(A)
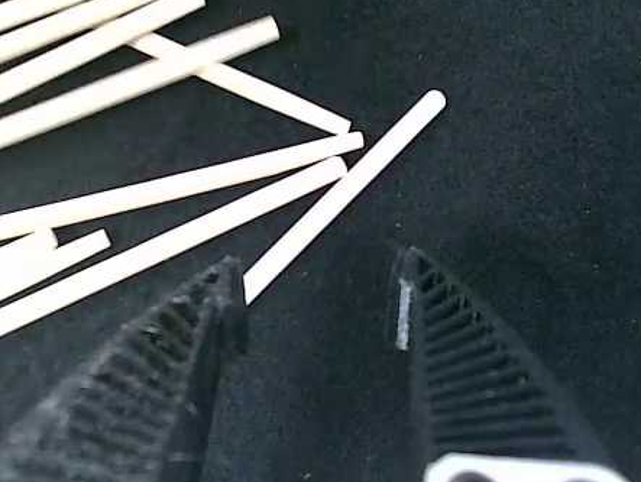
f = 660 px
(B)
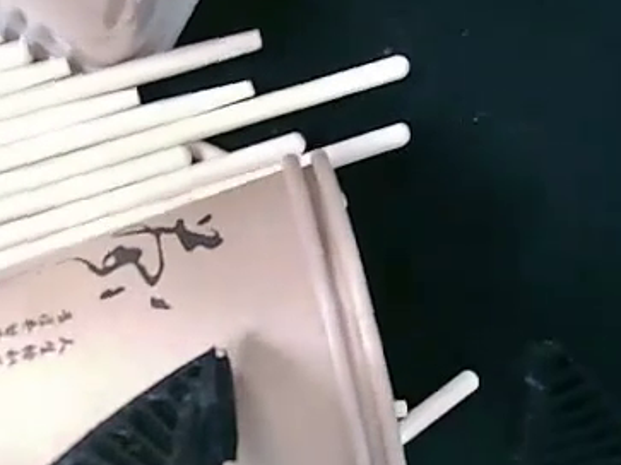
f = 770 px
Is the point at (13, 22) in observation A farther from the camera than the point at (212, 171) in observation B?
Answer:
No.
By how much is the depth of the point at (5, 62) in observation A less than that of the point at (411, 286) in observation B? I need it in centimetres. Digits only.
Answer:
4.1
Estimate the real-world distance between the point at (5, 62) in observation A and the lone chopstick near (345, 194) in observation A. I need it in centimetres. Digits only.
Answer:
9.2
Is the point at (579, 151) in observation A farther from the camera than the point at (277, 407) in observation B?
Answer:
Yes.
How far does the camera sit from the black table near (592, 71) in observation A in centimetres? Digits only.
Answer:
18.2
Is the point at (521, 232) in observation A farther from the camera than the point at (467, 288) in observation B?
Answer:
No.
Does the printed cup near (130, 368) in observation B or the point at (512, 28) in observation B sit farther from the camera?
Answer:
point at (512, 28) in observation B
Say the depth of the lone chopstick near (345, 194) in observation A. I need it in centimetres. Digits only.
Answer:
17.0
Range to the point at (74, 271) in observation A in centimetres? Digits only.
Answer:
15.9
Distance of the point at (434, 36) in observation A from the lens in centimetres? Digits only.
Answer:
17.7
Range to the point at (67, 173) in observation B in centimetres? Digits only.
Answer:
18.8
